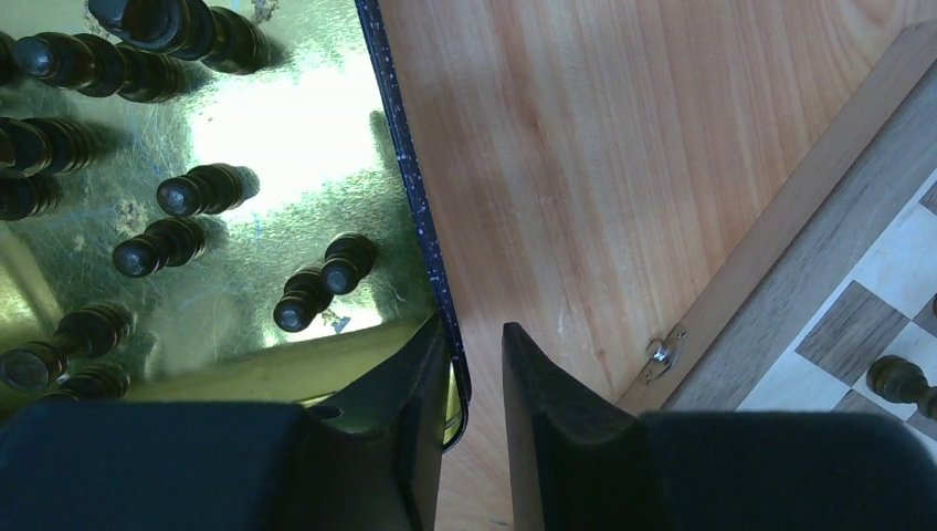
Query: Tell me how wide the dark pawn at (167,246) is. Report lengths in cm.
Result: 1.5
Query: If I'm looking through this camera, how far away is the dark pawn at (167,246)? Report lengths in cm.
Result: 15.2
